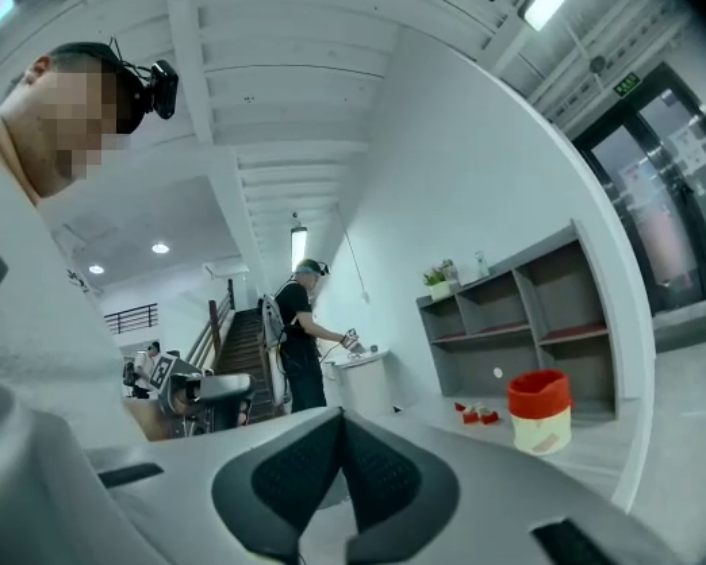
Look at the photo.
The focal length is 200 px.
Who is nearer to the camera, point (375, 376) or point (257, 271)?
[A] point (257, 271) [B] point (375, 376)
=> B
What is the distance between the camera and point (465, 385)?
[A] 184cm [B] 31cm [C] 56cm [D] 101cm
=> D
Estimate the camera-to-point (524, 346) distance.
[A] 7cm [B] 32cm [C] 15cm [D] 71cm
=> D
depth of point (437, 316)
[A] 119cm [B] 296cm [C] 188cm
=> A
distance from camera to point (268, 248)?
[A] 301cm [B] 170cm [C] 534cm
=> A
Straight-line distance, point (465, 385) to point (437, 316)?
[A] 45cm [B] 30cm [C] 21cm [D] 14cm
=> A
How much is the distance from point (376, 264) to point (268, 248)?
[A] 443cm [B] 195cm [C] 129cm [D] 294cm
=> B
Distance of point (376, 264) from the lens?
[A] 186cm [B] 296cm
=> A
